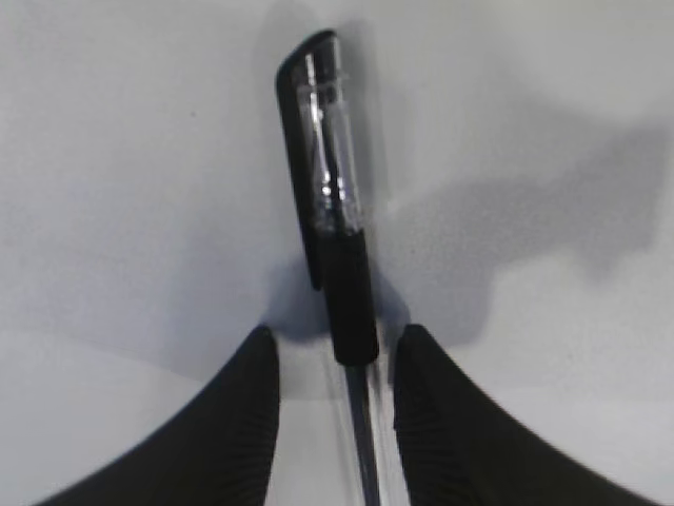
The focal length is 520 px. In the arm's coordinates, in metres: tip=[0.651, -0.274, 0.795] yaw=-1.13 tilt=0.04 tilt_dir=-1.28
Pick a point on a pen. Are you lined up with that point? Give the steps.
Pen: pixel (339, 244)
Going straight down, the gripper lands at: (333, 341)
Error right in the image ~ 0.000 m
Error up in the image ~ 0.029 m
Image right, in the arm's axes = (cos(yaw), sin(yaw)) = (cos(-1.13), sin(-1.13)) = (0.427, -0.904)
Image up, in the arm's axes = (-sin(yaw), cos(yaw)) = (0.904, 0.427)
Move = error right * image right + error up * image up = 0.000 * (0.427, -0.904) + 0.029 * (0.904, 0.427) = (0.026, 0.012) m
New position = tip + move = (0.651, -0.274) + (0.026, 0.012) = (0.677, -0.262) m
Length of the move = sqrt(0.026**2 + 0.012**2) = 0.029 m
Lined up (within 0.02 m)? 0.029 >= 0.02, so no
